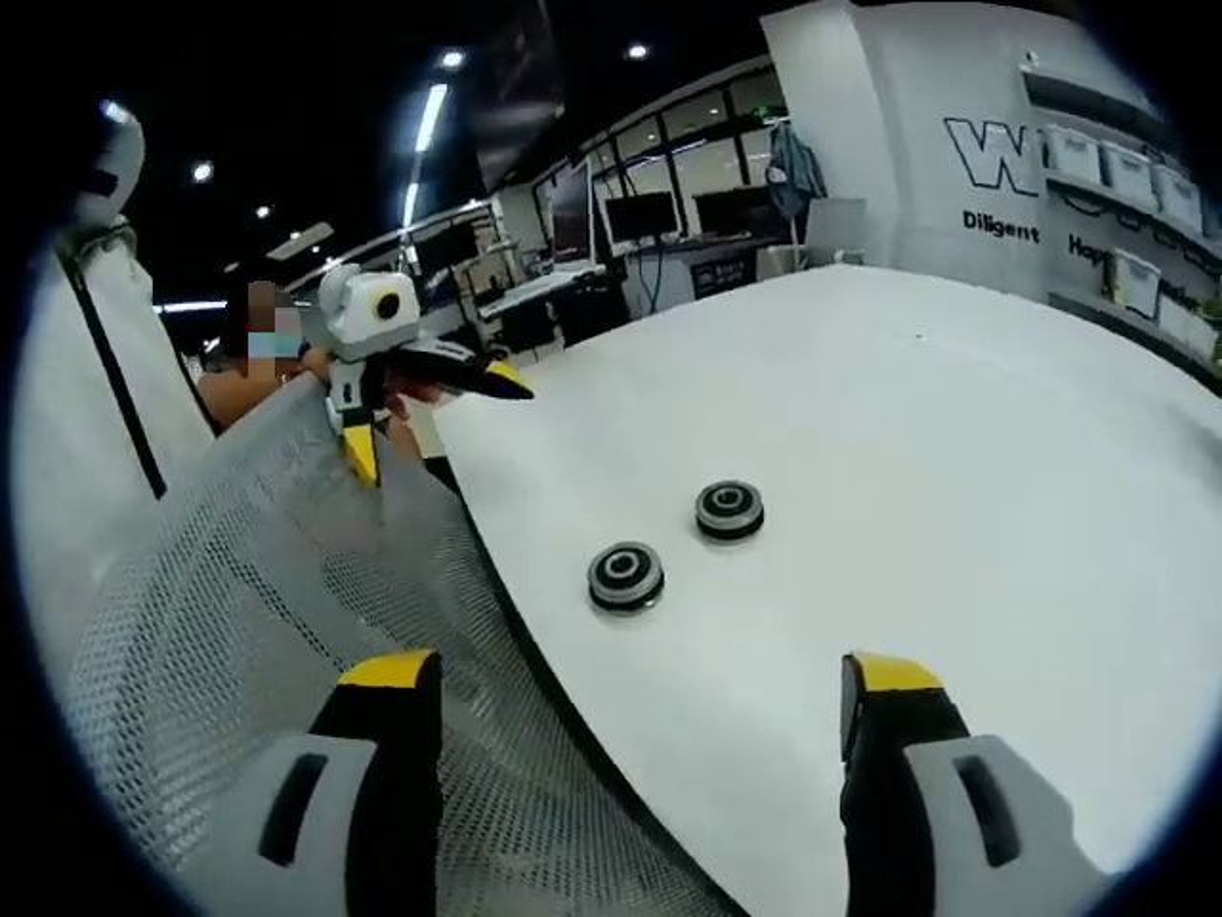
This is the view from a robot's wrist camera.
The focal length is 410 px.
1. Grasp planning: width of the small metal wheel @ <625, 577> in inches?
I'd put it at 1.6 inches.
